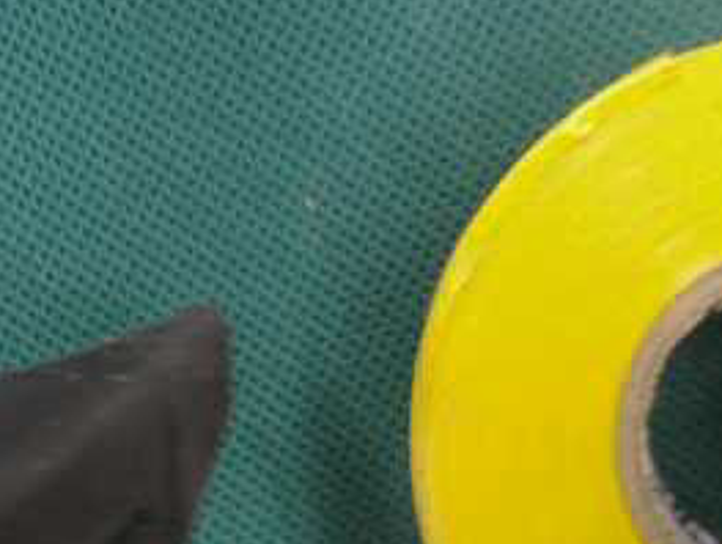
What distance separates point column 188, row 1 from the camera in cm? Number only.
17.6
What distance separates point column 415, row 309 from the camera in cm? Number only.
17.5
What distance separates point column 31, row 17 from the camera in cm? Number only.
17.8
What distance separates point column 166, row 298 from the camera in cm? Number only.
17.8
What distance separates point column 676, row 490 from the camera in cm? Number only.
17.2
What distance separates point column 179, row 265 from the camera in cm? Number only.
17.8
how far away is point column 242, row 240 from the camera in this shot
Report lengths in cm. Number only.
17.7
